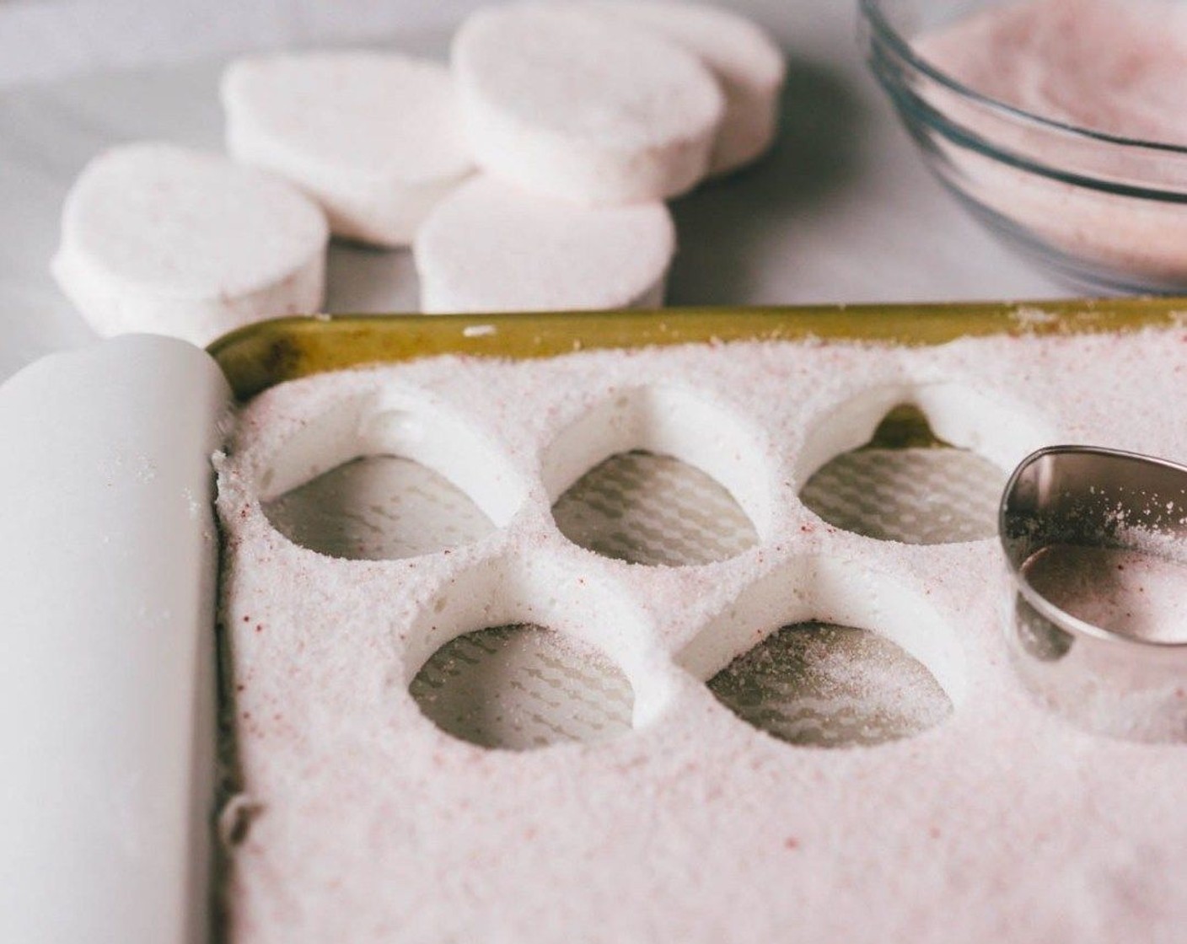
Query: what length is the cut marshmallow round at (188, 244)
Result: approx. 5.0 cm
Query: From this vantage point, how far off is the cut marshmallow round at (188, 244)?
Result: approx. 41.6 cm
